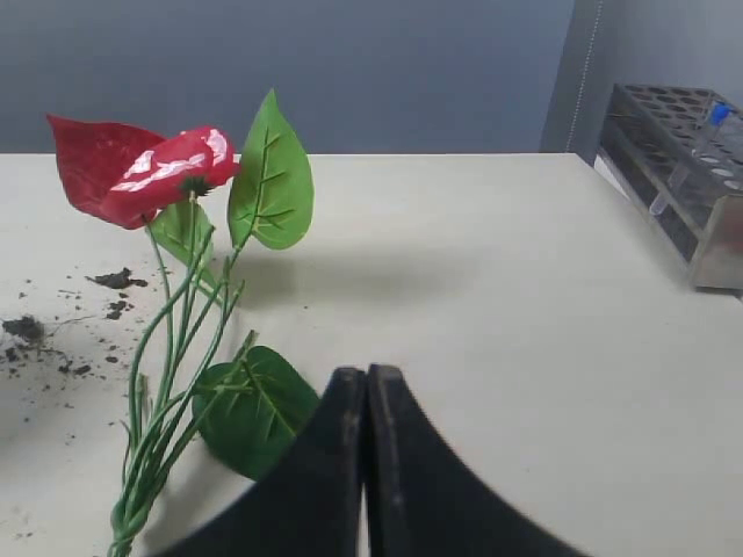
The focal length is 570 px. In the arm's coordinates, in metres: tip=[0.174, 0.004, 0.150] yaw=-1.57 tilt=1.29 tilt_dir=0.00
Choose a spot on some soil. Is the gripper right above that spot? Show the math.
Soil: at (117, 281)
Where the gripper would land: below the picture
Offset right in the picture ≈ -0.198 m
Offset up in the picture ≈ 0.292 m
Picture right, in the arm's axes = (cos(yaw), sin(yaw)) = (cos(-1.57), sin(-1.57)) = (0.001, -1.000)
Picture up, in the arm's axes = (-sin(yaw), cos(yaw)) = (1.000, 0.001)
Move = offset right · picture right + offset up · picture up = -0.198 · (0.001, -1.000) + 0.292 · (1.000, 0.001) = (0.292, 0.198) m
Goal = tip + move = (0.174, 0.004) + (0.292, 0.198) = (0.466, 0.202) m
Distance to move = √(0.292² + 0.198²) = 0.353 m
Lined up (within 0.02 m)? 0.353 ≥ 0.02, so no
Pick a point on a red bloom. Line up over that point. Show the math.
Red bloom: at (122, 173)
Where the gripper would land: below the picture
Offset right in the picture ≈ -0.187 m
Offset up in the picture ≈ 0.324 m
Picture right, in the arm's axes = (cos(yaw), sin(yaw)) = (cos(-1.57), sin(-1.57)) = (0.001, -1.000)
Picture up, in the arm's axes = (-sin(yaw), cos(yaw)) = (1.000, 0.001)
Move = offset right · picture right + offset up · picture up = -0.187 · (0.001, -1.000) + 0.324 · (1.000, 0.001) = (0.324, 0.187) m
Goal = tip + move = (0.174, 0.004) + (0.324, 0.187) = (0.498, 0.191) m
Distance to move = √(0.324² + 0.187²) = 0.374 m
Lined up already (within 0.02 m)? 0.374 ≥ 0.02, so no
